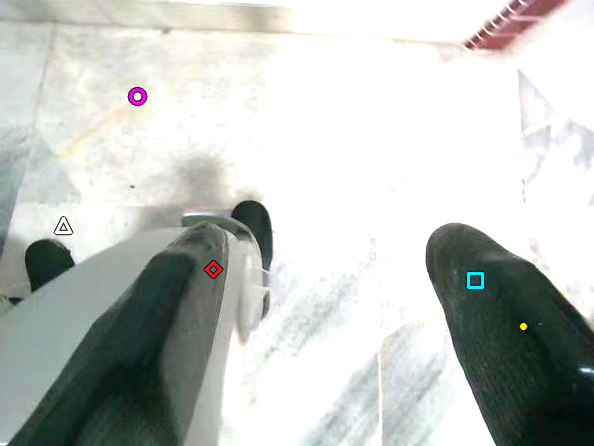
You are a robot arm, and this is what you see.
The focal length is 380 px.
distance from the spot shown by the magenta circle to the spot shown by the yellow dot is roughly 26.4 inches
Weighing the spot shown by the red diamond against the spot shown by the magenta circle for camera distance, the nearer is the spot shown by the red diamond.
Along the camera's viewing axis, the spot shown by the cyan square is 3.0 inches out.
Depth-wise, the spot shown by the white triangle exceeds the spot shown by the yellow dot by 22.0 inches.
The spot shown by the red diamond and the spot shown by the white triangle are 25.4 inches apart.
